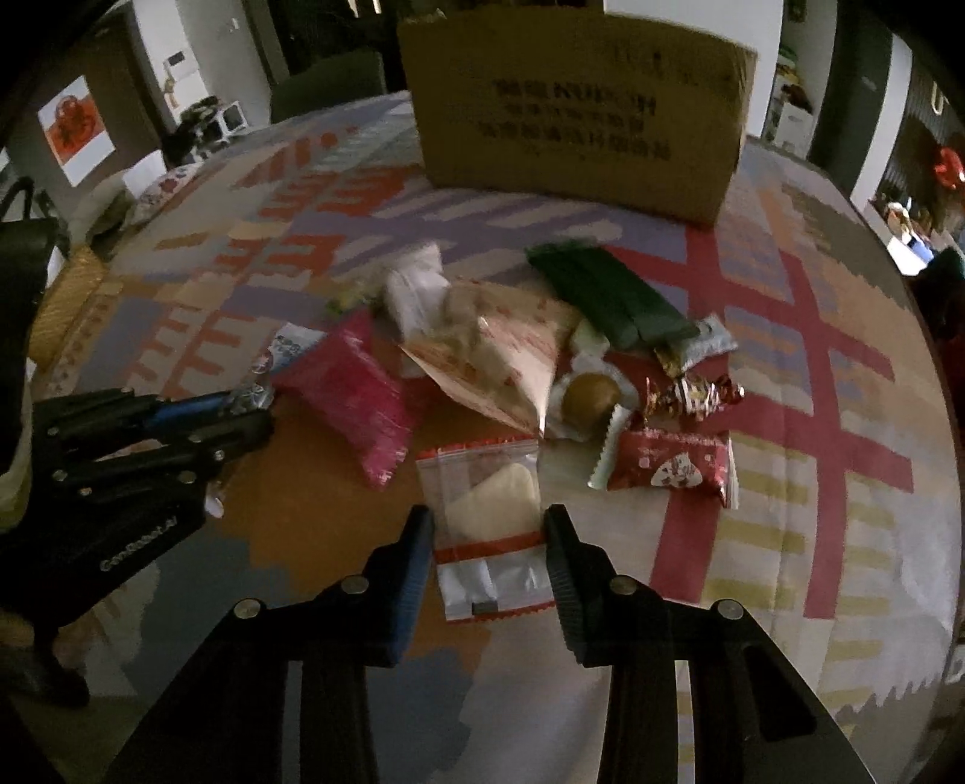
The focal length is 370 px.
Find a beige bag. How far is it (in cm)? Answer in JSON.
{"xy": [501, 367], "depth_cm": 13.7}
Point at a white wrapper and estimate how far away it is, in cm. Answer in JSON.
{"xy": [416, 289], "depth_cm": 17.4}
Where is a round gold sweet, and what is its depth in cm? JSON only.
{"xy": [595, 394], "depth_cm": 15.0}
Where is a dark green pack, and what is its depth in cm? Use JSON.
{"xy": [604, 295], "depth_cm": 17.1}
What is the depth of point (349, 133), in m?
0.396
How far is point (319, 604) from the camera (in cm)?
6.9
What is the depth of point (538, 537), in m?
0.110
